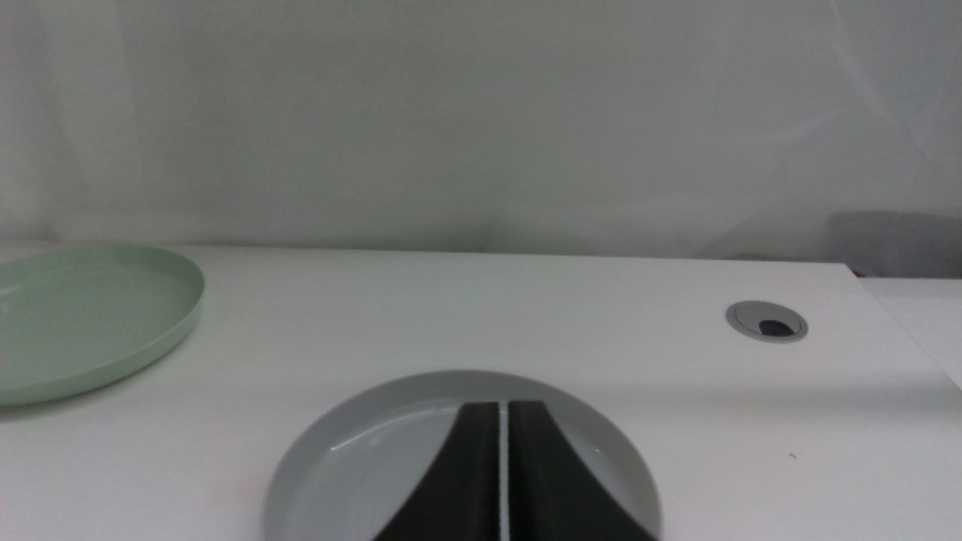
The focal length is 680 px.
Would a person carrying the small round port at x=767, y=319 over to the grey bowl at x=373, y=469 have to move it toward the right or the left side of the photo? Format: JSON
Answer: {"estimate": "left"}
The small round port at x=767, y=319 stays where it is. Does the grey bowl at x=373, y=469 need to move up or down in the image to get there? Format: JSON
Answer: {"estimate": "up"}
Is the small round port at x=767, y=319 closer to the camera than the grey bowl at x=373, y=469? Answer closer if so, farther if not. Format: JSON
Answer: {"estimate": "farther"}
